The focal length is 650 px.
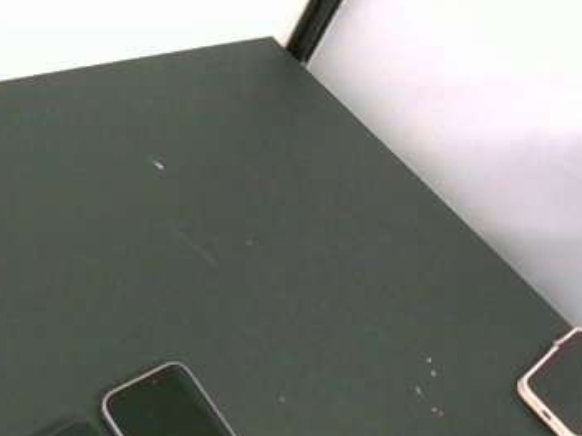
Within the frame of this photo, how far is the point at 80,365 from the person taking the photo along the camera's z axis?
0.430 metres

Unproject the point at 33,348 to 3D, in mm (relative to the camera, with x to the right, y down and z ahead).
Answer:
(-173, 88, 423)

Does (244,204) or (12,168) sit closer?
(12,168)

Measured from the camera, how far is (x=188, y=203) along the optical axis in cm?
58.6

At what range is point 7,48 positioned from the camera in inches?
22.46

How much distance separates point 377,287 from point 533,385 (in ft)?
0.567

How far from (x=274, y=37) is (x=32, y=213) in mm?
467

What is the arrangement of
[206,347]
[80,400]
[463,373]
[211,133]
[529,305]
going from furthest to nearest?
[529,305], [211,133], [463,373], [206,347], [80,400]

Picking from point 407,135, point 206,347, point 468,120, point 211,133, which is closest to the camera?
point 206,347

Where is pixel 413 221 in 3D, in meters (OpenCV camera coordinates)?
(0.132, 0.005, 0.725)

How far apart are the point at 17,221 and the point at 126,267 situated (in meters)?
0.090

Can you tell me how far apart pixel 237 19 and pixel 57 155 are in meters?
0.324

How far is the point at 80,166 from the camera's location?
55.6 centimetres

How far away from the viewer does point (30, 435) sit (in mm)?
383

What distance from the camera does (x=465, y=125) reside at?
0.814 meters

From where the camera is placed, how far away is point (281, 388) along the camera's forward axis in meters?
0.494

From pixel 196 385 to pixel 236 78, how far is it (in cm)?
40.6

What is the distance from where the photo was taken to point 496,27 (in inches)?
30.02

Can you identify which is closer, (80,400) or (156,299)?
(80,400)

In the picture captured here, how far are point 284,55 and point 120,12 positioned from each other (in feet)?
0.832

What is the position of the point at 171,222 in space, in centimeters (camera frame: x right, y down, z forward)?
(-10.3, 0.5, 56.0)

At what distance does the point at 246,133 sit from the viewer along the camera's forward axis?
69.5cm

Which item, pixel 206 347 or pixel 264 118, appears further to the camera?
pixel 264 118
